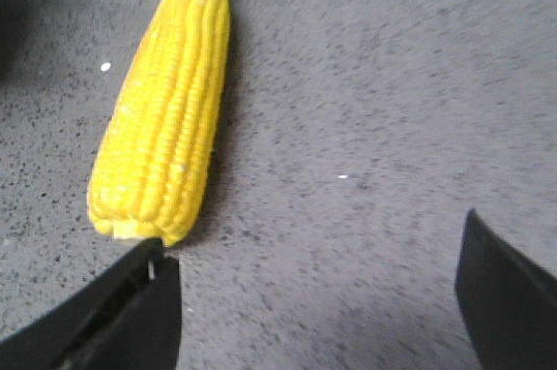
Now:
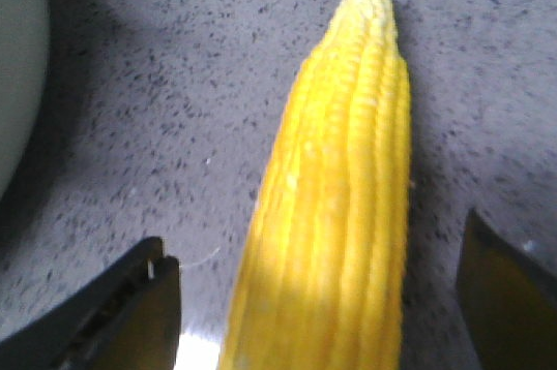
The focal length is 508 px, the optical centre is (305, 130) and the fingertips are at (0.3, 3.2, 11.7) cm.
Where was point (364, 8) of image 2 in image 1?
out of view
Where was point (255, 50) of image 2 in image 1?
[140, 8]
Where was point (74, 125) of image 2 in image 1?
[12, 54]
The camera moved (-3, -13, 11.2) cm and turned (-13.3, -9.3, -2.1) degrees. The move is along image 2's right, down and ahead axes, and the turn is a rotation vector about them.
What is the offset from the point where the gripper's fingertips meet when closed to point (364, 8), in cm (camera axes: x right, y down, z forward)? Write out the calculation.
Match in image 1: out of view, so can't triangulate
Depth ~ 18.2 cm
Right of the camera = (x - centre x) * depth / focal length = (364 - 305) * 18.2 / 508 = 2.1 cm
Down from the camera = (y - centre y) * depth / focal length = (8 - 130) * 18.2 / 508 = -4.4 cm
From the fingertips = (right, down, depth) - fingertips = (2.1, -4.4, 18.2) - (0.3, 3.2, 11.7) = (1.8, -7.6, 6.5) cm
Would closing now pinch that exact spot? no
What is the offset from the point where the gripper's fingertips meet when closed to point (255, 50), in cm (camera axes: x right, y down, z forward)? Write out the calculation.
Match in image 1: (140, 8)
Lens distortion: small
With the camera's turn undone = (140, 8) rotated by (13.3, 9.3, 2.1) degrees = (224, -124)
Parallax in y = -124 - 50 = -174 px
Pixels from centre = -124 - 130 = -254 px
Depth = (focal length * move down - pixels from centre * move ahead) / parallax = (508 * (-13) - (-254) * 11.2) / (-174) = (-6604 - (-2844.8)) / (-174) = -3759.2 / (-174) = 21.6 cm
Right of the camera = (x - centre x) * depth / focal length = (255 - 305) * 21.6 / 508 = -2.1 cm
Down from the camera = (y - centre y) * depth / focal length = (50 - 130) * 21.6 / 508 = -3.4 cm
From the fingertips = (right, down, depth) - fingertips = (-2.1, -3.4, 21.6) - (0.3, 3.2, 11.7) = (-2.4, -6.6, 9.9) cm
Would closing now pinch that exact spot? no
